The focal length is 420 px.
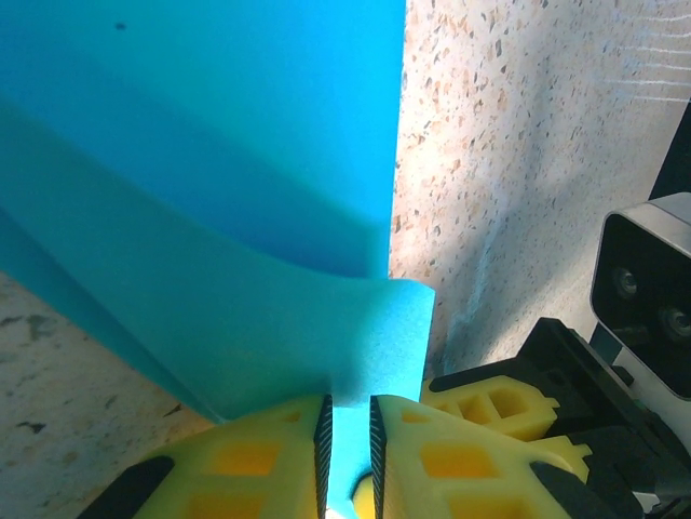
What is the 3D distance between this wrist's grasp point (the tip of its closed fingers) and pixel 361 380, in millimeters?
8

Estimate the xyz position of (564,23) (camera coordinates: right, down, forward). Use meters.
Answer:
(0.073, -0.079, 0.140)

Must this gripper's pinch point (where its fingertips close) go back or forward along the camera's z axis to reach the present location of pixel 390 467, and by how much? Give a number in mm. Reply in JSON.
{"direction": "back", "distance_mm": 29}

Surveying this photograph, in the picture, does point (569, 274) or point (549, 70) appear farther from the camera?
point (569, 274)

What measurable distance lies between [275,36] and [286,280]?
38 mm

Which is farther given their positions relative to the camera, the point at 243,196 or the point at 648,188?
the point at 648,188

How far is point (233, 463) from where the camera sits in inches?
2.63

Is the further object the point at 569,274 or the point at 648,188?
the point at 648,188

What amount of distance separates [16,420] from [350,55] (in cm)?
7.2

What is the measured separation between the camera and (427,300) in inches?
3.76

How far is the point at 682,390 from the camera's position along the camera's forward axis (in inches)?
4.67

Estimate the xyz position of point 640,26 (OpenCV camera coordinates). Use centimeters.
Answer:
(14.8, -11.7, 20.9)

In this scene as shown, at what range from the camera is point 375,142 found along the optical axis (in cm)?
8.3

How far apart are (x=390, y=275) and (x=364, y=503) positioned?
66 millimetres

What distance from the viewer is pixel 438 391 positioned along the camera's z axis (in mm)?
140

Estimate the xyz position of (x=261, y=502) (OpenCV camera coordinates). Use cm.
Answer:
(-1.1, 3.2, 5.5)

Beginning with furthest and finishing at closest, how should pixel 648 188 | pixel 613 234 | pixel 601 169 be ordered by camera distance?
pixel 648 188 > pixel 601 169 > pixel 613 234

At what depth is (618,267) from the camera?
0.131 m

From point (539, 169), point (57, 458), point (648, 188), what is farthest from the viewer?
point (648, 188)

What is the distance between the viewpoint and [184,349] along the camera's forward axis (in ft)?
0.224

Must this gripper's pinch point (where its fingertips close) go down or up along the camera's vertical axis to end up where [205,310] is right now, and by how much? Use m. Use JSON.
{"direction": "up", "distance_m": 0.026}

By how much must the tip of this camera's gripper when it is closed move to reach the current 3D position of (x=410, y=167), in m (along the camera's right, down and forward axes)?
(0.015, -0.057, 0.009)

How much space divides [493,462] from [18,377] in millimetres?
67

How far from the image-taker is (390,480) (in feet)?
0.215

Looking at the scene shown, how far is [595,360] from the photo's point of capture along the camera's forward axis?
0.491ft

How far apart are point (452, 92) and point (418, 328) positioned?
5.9 centimetres

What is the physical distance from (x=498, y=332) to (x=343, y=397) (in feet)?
0.454
